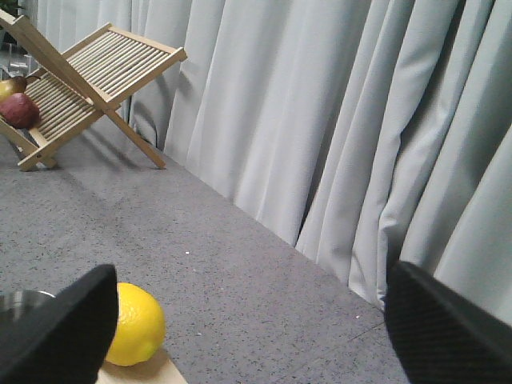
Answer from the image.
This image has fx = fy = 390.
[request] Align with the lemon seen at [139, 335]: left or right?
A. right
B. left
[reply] B
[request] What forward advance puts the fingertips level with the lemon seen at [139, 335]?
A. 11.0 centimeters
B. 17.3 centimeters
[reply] B
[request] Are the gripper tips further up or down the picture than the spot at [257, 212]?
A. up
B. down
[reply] B
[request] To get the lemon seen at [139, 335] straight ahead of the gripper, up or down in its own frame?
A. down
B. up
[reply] A
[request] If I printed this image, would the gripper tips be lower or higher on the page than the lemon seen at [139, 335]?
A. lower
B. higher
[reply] B
